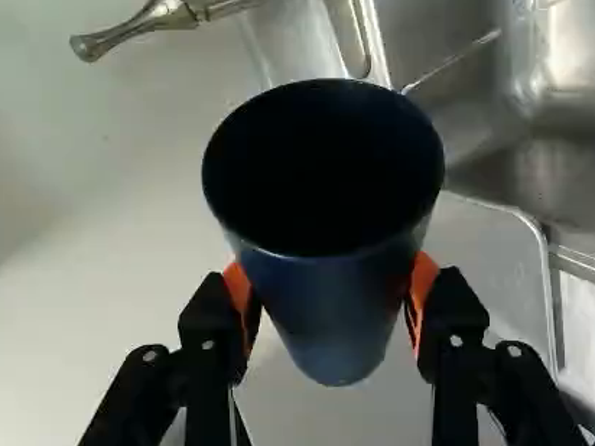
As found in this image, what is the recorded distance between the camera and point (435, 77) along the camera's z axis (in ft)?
1.291

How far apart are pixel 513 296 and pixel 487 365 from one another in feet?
0.966

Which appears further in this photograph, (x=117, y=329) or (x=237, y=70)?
(x=117, y=329)

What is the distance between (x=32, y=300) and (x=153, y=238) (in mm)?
149

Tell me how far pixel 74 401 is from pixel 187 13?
0.521m

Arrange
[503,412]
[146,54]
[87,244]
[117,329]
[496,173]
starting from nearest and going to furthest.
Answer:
[503,412], [496,173], [146,54], [87,244], [117,329]

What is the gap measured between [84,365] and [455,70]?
0.621 metres

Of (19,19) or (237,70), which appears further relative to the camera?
(237,70)

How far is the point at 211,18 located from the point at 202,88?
0.127 m

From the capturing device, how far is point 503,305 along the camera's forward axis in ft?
1.255

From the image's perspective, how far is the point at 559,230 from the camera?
27.7 cm

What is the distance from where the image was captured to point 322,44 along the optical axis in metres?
0.451

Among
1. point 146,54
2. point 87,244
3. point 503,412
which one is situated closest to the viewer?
point 503,412

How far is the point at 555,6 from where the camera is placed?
0.350 m

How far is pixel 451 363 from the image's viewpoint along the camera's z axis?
4.52 inches

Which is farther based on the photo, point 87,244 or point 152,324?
point 152,324

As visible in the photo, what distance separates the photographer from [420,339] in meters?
0.132

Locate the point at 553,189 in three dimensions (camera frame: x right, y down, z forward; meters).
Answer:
(0.240, -0.031, 0.300)

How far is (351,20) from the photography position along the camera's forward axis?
0.368 metres

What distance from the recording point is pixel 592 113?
36.0 centimetres

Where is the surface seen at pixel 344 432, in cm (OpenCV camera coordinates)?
(5.6, 24.5, 42.1)

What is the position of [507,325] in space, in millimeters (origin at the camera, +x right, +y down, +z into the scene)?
(248, 121, 395)

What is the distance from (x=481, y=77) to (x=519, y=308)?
285 mm
